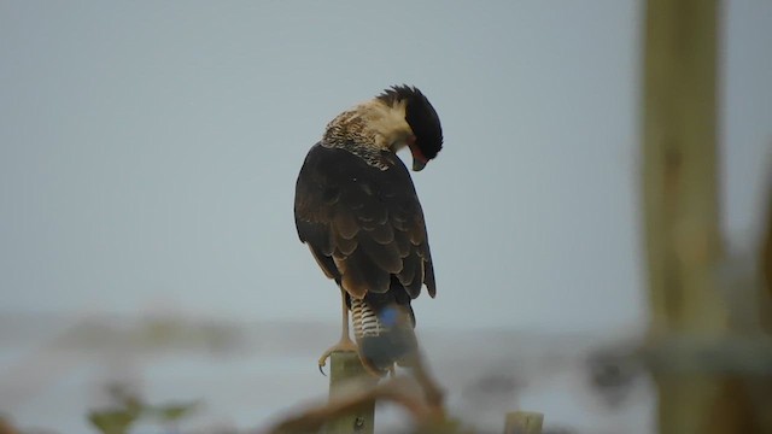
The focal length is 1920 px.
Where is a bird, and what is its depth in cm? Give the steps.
Location: (372, 222)
Edges: (372, 99), (372, 371)
Apparent span = 371 - 99 = 272 px
Real span ≈ 43.0 cm
Distance from the camera = focal length * real span / apparent span = 1920 * 43.0 / 272 = 303.5 cm
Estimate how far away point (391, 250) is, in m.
2.909
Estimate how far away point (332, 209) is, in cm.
305.4
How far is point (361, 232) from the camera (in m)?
2.962
